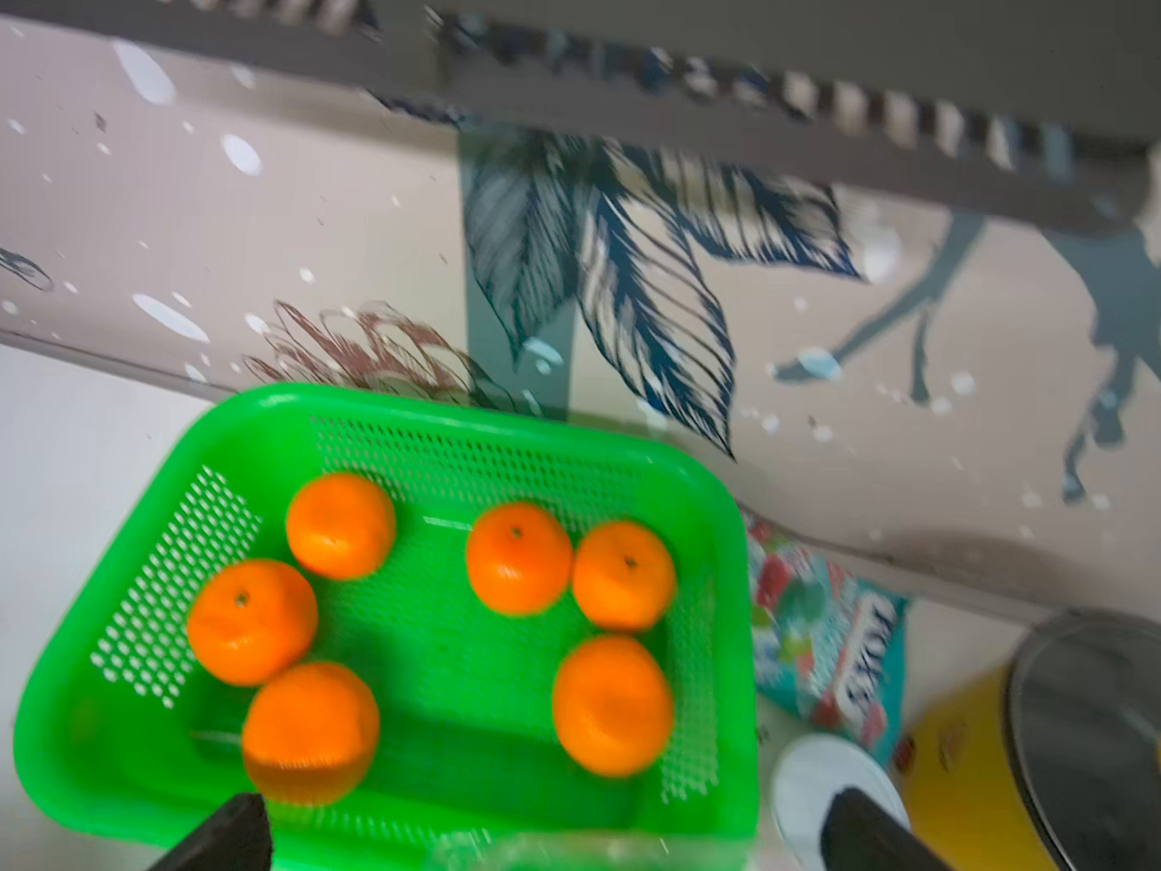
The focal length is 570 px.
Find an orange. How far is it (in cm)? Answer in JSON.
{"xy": [611, 690], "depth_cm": 33.8}
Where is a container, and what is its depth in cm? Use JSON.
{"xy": [1119, 788], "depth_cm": 26.4}
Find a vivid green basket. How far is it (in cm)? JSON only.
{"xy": [129, 722], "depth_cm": 32.5}
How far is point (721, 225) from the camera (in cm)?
33.3
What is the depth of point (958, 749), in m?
0.320
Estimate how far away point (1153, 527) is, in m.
0.406
